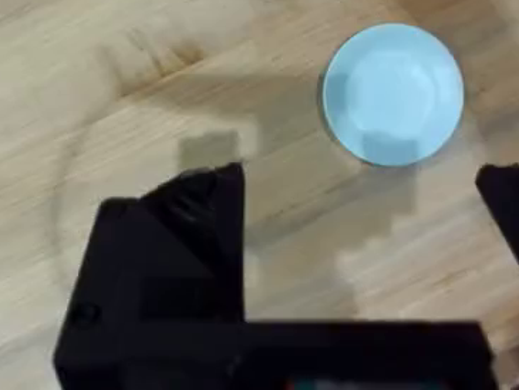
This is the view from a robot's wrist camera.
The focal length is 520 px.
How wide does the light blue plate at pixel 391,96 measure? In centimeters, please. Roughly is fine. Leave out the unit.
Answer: 12
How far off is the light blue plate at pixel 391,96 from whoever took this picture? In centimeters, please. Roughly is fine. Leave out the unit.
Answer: 42
